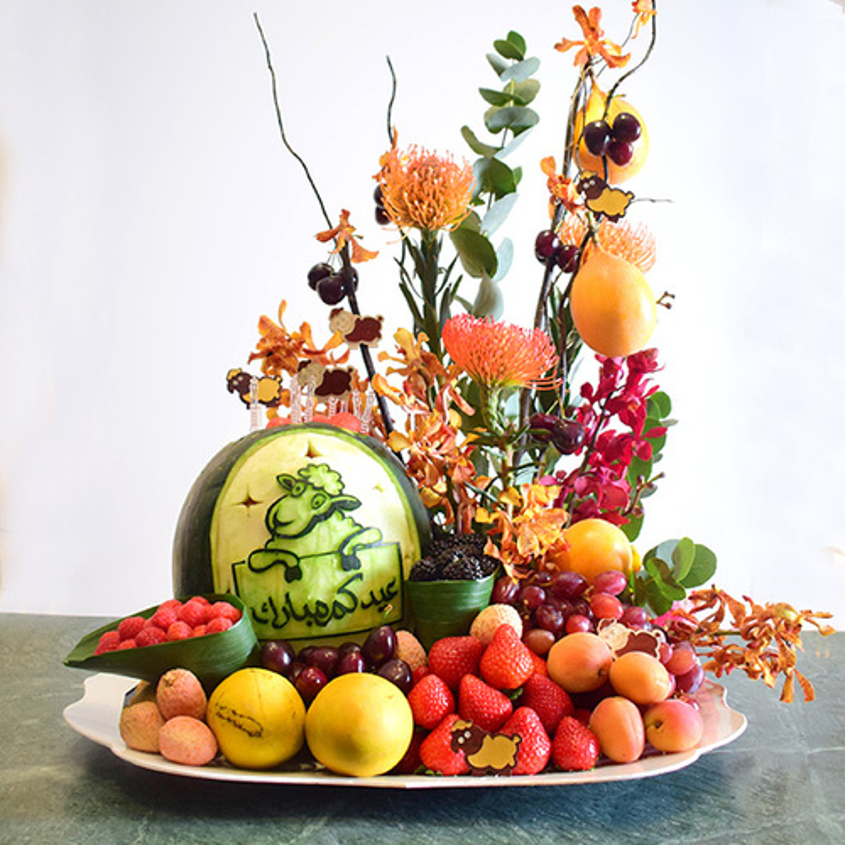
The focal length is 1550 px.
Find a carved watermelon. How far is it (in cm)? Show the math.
Pixel: (305, 533)
Opposite edges: (179, 523), (426, 543)
Size in the image = sqrt((426 - 179)**2 + (543 - 523)**2) = 248 px
Real size ~ 18.4 cm
Depth = focal length * real size / size in the image = 1550 * 18.4 / 248 = 115.0 cm
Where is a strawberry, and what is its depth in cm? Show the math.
Pixel: (529, 741)
Opposite edges: (521, 707), (536, 773)
Size in the image = sqrt((536 - 521)**2 + (773 - 707)**2) = 68 px
Real size ~ 4.5 cm
Depth = focal length * real size / size in the image = 1550 * 4.5 / 68 = 102.6 cm
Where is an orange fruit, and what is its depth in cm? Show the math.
Pixel: (612, 305)
Opposite edges: (594, 249), (629, 354)
Size in the image = sqrt((629 - 594)**2 + (354 - 249)**2) = 111 px
Real size ~ 8.0 cm
Depth = focal length * real size / size in the image = 1550 * 8.0 / 111 = 111.7 cm
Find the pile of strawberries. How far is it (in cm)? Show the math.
Pixel: (494, 712)
Opposite edges: (411, 692), (597, 739)
Size in the image = sqrt((597 - 411)**2 + (739 - 692)**2) = 192 px
Real size ~ 13.0 cm
Depth = focal length * real size / size in the image = 1550 * 13.0 / 192 = 104.9 cm
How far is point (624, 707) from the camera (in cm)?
104.5
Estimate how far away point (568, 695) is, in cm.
109.2
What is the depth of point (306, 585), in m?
1.132
